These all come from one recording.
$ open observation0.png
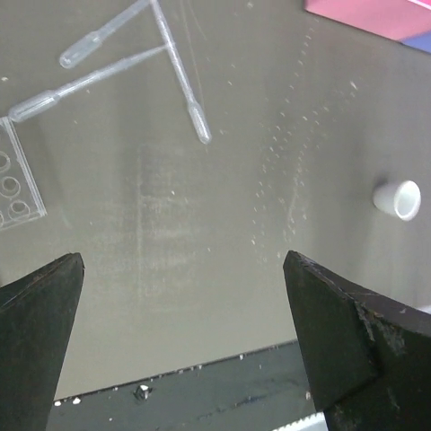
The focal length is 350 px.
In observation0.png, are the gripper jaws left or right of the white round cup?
left
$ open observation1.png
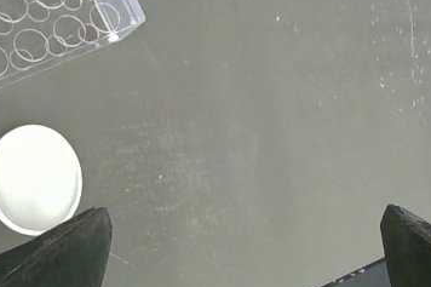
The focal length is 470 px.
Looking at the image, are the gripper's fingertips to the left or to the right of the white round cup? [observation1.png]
right
